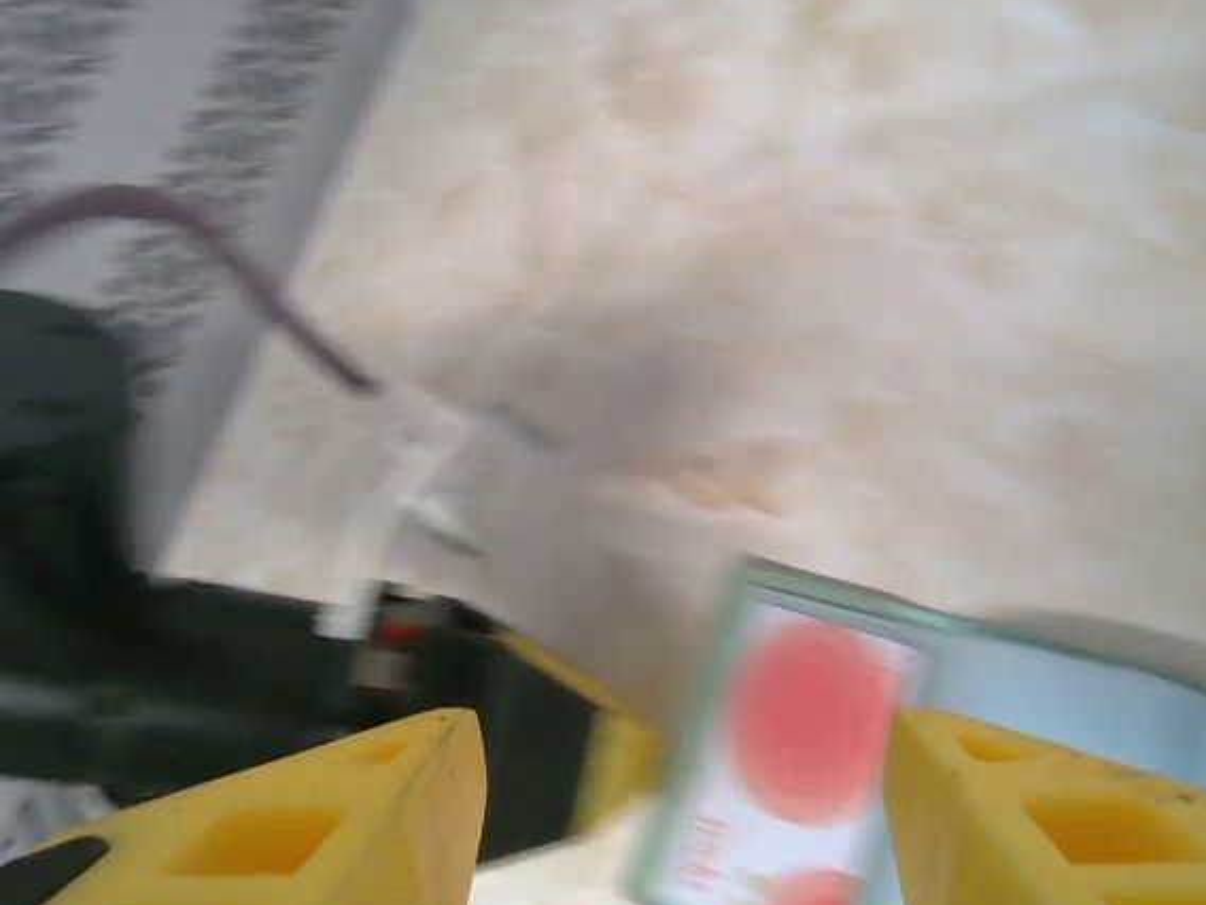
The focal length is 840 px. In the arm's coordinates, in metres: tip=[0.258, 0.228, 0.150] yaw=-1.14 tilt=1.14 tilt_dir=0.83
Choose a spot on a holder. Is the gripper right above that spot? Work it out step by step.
Holder: pixel (1190, 689)
Where the gripper would land: (1082, 836)
Gap right in the image ~ 0.030 m
Gap up in the image ~ 0.027 m
Image right, in the arm's axes = (cos(yaw), sin(yaw)) = (cos(-1.14), sin(-1.14)) = (0.418, -0.909)
Image up, in the arm's axes = (-sin(yaw), cos(yaw)) = (0.909, 0.418)
Move = gap right * image right + gap up * image up = 0.030 * (0.418, -0.909) + 0.027 * (0.909, 0.418) = (0.037, -0.016) m
Goal = tip + move = (0.258, 0.228) + (0.037, -0.016) = (0.295, 0.212) m
Distance to move = sqrt(0.037**2 + (-0.016)**2) = 0.040 m
Lined up (within 0.02 m)? 0.040 >= 0.02, so no
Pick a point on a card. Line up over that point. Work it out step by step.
Card: pixel (797, 733)
Where the gripper would land: (1082, 836)
Gap right in the image ~ -0.067 m
Gap up in the image ~ 0.030 m
Image right, in the arm's axes = (cos(yaw), sin(yaw)) = (cos(-1.14), sin(-1.14)) = (0.418, -0.909)
Image up, in the arm's axes = (-sin(yaw), cos(yaw)) = (0.909, 0.418)
Move = gap right * image right + gap up * image up = -0.067 * (0.418, -0.909) + 0.030 * (0.909, 0.418) = (-0.001, 0.073) m
Goal = tip + move = (0.258, 0.228) + (-0.001, 0.073) = (0.257, 0.301) m
Distance to move = sqrt((-0.001)**2 + 0.073**2) = 0.073 m
Lined up already (within 0.02 m)? 0.073 >= 0.02, so no
